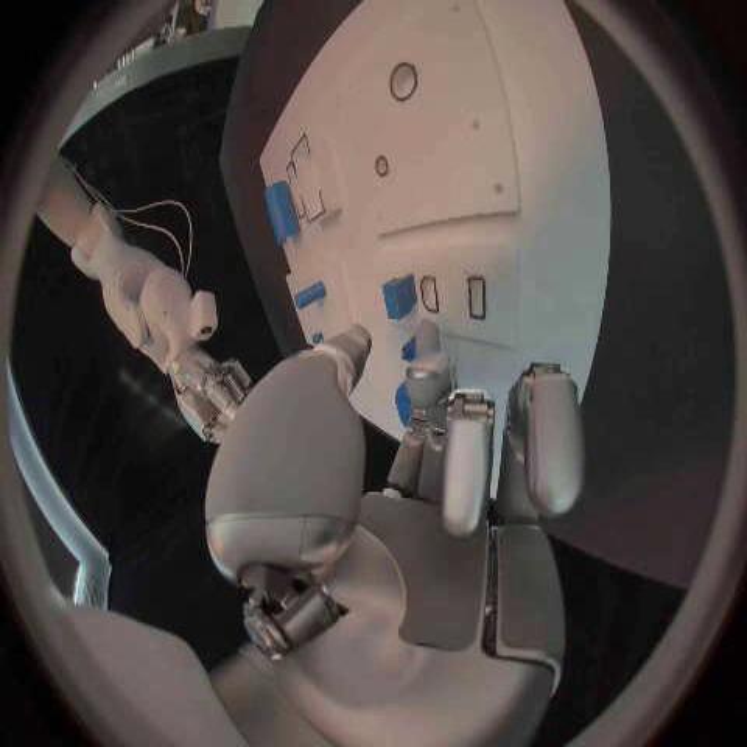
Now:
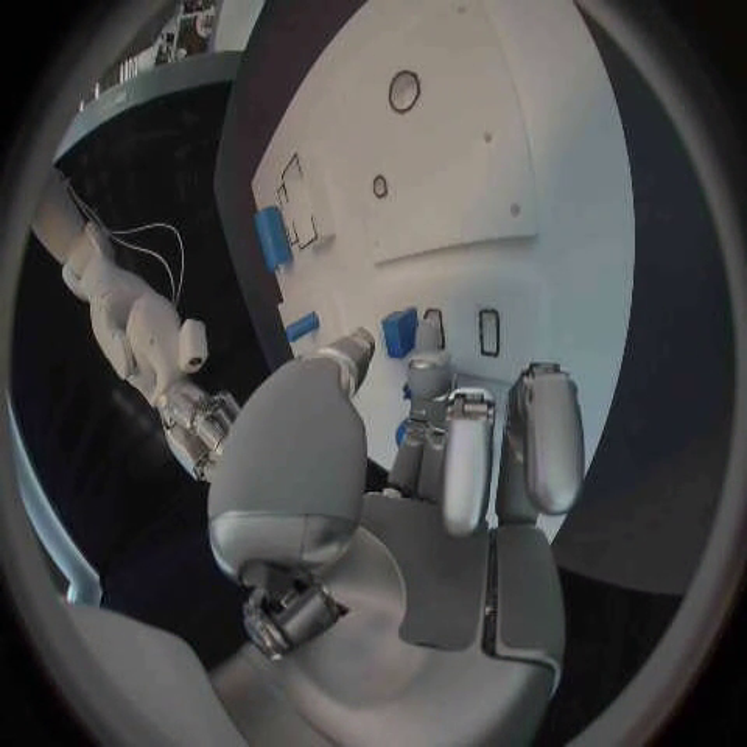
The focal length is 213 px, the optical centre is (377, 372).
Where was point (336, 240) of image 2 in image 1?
[343, 214]
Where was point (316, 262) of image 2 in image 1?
[323, 234]
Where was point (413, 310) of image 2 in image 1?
[410, 277]
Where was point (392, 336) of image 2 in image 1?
[391, 302]
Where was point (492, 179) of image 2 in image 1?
[479, 162]
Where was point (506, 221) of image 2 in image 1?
[491, 199]
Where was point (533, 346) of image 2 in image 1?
[516, 313]
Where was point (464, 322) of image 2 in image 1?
[455, 289]
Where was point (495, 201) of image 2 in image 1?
[482, 181]
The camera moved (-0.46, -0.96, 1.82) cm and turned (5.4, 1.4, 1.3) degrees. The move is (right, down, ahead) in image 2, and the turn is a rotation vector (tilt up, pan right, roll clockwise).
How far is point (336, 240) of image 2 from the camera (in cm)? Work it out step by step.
Same point in image 1: (343, 214)
Lens distortion: too large to triangulate
Depth ≈ 17.6 cm
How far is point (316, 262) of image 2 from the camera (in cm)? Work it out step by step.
Same point in image 1: (323, 234)
Lens distortion: too large to triangulate
Depth ≈ 21.3 cm
